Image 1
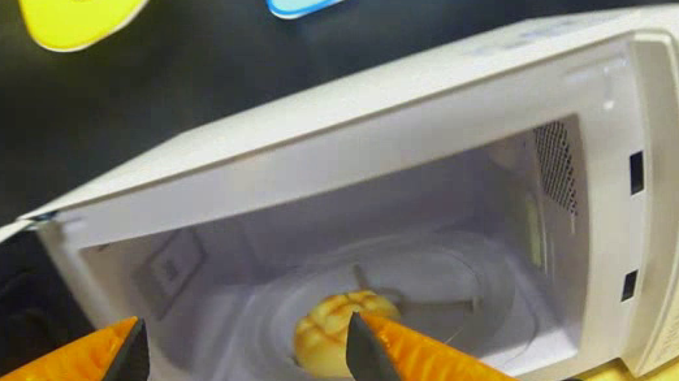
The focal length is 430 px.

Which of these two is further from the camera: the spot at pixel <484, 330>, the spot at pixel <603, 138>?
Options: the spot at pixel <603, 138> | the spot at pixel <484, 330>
the spot at pixel <484, 330>
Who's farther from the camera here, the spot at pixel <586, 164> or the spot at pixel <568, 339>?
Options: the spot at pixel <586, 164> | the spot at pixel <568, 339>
the spot at pixel <568, 339>
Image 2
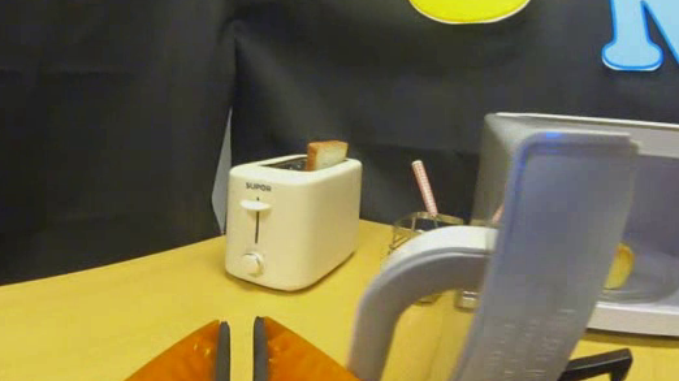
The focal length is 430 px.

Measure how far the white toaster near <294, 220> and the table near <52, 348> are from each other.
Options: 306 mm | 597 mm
306 mm
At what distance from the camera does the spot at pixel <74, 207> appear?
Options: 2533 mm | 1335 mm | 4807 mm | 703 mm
703 mm
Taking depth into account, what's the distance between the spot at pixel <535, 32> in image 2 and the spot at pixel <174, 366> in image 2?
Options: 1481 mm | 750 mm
750 mm
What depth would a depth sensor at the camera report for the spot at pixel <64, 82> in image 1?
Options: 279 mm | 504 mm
504 mm
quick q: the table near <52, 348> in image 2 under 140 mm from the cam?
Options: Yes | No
No
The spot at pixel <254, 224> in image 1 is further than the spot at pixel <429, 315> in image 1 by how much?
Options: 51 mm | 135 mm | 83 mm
135 mm
